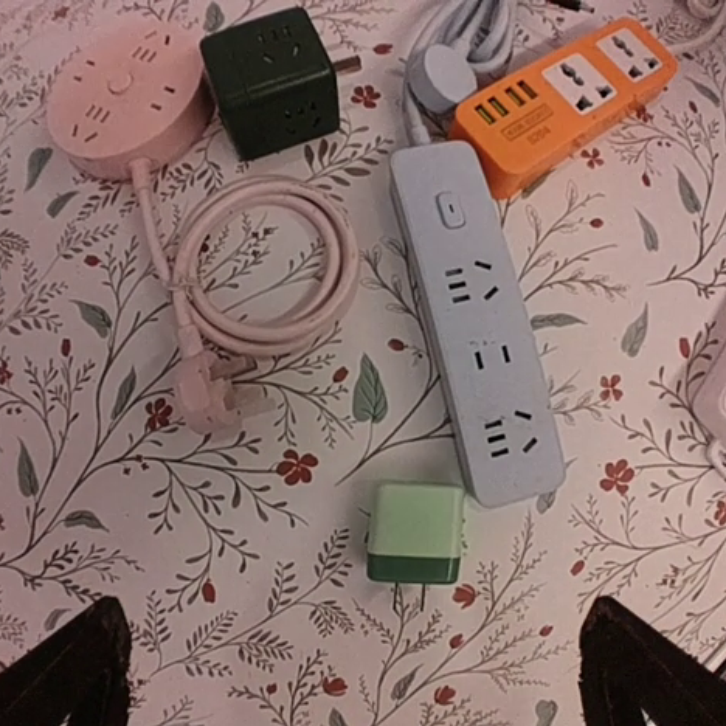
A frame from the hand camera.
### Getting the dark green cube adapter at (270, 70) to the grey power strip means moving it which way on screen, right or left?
right

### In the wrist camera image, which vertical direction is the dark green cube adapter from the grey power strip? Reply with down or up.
up

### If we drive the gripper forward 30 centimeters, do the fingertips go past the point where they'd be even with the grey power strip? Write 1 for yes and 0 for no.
1

